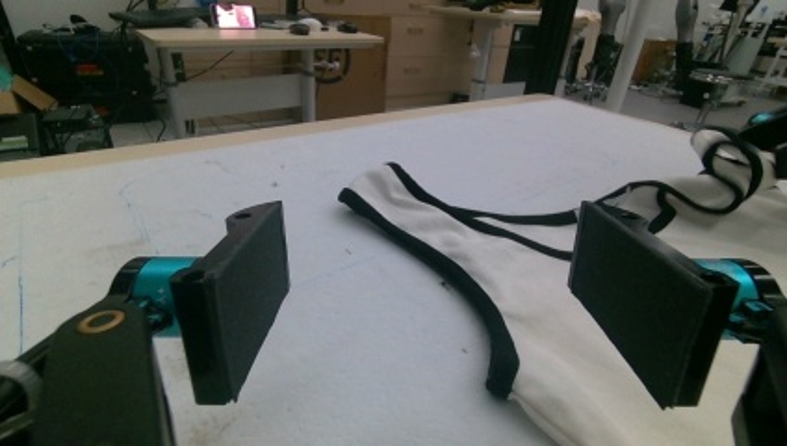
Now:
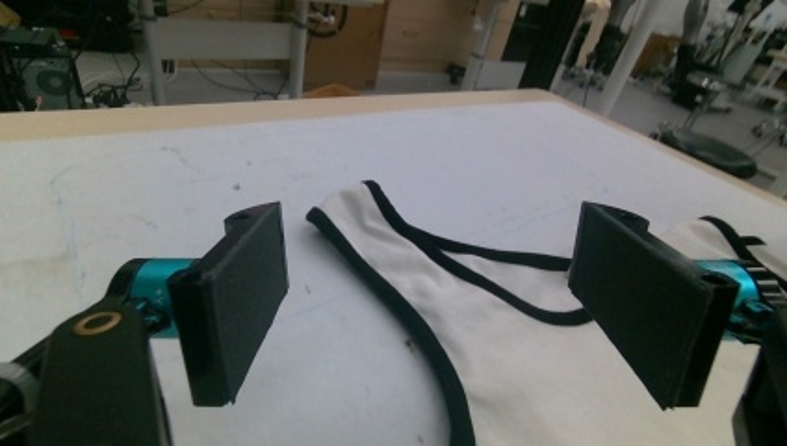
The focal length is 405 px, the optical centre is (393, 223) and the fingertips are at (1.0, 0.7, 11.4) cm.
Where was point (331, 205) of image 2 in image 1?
[359, 184]
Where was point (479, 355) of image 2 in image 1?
[510, 286]
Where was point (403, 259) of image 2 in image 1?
[430, 220]
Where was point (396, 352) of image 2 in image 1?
[433, 290]
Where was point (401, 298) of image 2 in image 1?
[433, 249]
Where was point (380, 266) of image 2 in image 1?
[410, 228]
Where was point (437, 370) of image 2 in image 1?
[472, 301]
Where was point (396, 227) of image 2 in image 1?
[419, 197]
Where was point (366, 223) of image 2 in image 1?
[392, 196]
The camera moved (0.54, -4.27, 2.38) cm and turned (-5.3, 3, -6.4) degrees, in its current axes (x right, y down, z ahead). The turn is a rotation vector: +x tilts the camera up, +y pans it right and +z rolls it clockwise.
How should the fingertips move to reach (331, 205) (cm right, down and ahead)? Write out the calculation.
Match in image 1: (359, 184)
Lens distortion: small
Corrected for the turn = (359, 184) rotated by (5.3, -3, 6.4) degrees = (344, 141)
Disparity in y = 141 - 205 = -64 px
Pixels from centre = 141 - 223 = -82 px
Depth = (focal length · move down - pixels from centre · move ahead) / disparity = (405 · (-4.27) - (-82) · 2.38) / (-64) = (-1729.35 - (-195.16)) / (-64) = -1534.19 / (-64) = 24.0 cm
Right of the camera = (x - centre x) · depth / focal length = (331 - 393) · 24.0 / 405 = -3.7 cm
Down from the camera = (y - centre y) · depth / focal length = (205 - 223) · 24.0 / 405 = -1.1 cm
From the fingertips = (right, down, depth) - fingertips = (-3.7, -1.1, 24.0) - (1.0, 0.7, 11.4) = (-4.7, -1.8, 12.6) cm
Would closing now pinch that exact spot? no
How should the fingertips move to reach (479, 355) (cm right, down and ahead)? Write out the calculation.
Match in image 1: (510, 286)
Lens distortion: small
Corrected for the turn = (510, 286) rotated by (5.3, -3, 6.4) degrees = (481, 259)
Disparity in y = 259 - 355 = -96 px
Pixels from centre = 259 - 223 = 36 px
Depth = (focal length · move down - pixels from centre · move ahead) / disparity = (405 · (-4.27) - 36 · 2.38) / (-96) = (-1729.35 - 85.68) / (-96) = -1815.03 / (-96) = 18.9 cm
Right of the camera = (x - centre x) · depth / focal length = (479 - 393) · 18.9 / 405 = 4.0 cm
Down from the camera = (y - centre y) · depth / focal length = (355 - 223) · 18.9 / 405 = 6.2 cm
From the fingertips = (right, down, depth) - fingertips = (4.0, 6.2, 18.9) - (1.0, 0.7, 11.4) = (3.0, 5.5, 7.5) cm
Would closing now pinch that exact spot? no
